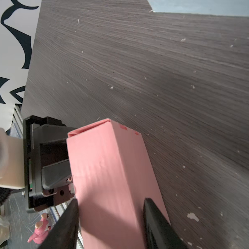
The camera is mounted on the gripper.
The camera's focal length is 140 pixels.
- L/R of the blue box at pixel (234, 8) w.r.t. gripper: right
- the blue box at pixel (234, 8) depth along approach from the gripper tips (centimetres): 9.2
